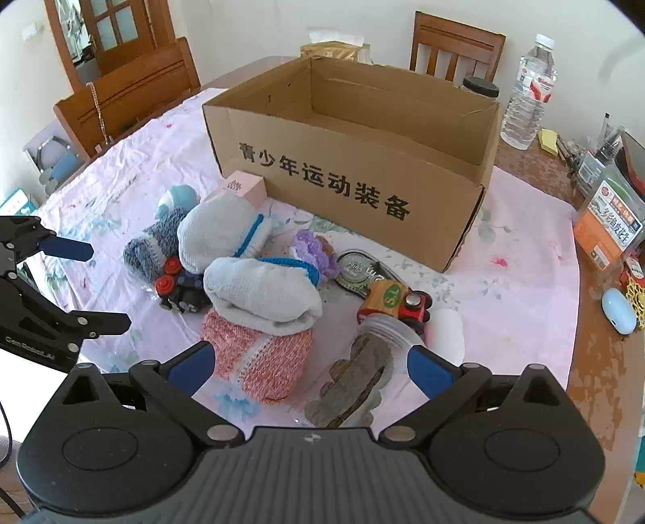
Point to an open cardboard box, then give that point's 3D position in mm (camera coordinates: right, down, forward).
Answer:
[363, 177], at (42, -80, 234)

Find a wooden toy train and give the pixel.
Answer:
[397,300]

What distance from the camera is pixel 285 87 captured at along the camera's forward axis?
1.200 ft

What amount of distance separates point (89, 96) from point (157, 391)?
753mm

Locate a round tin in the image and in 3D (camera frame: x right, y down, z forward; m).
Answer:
(357, 268), at (0.039, -0.007, 0.257)

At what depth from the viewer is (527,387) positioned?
0.213 feet

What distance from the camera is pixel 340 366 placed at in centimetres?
19.5

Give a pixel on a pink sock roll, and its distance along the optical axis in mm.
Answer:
(262, 355), 195 mm

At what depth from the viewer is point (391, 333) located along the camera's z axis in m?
0.189

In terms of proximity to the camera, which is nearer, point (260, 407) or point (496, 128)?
point (260, 407)

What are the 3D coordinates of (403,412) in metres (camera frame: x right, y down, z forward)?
(0.066, 0.100, 0.197)

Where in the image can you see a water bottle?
(528,93)

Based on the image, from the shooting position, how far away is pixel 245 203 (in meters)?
0.256

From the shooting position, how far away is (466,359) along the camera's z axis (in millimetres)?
215

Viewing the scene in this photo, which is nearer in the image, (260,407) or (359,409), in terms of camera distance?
(359,409)

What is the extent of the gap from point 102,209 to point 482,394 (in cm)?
45.5

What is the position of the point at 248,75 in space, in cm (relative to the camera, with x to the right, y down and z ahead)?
(-15.5, -48.8, 60.2)

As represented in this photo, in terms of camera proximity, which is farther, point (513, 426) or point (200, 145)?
point (200, 145)

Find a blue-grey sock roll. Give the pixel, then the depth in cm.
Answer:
(151, 246), 23.7 cm

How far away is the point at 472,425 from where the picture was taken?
5.4 cm

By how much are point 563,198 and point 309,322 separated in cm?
43.7

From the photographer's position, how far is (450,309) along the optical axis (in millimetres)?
228

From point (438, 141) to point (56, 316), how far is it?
0.459 meters
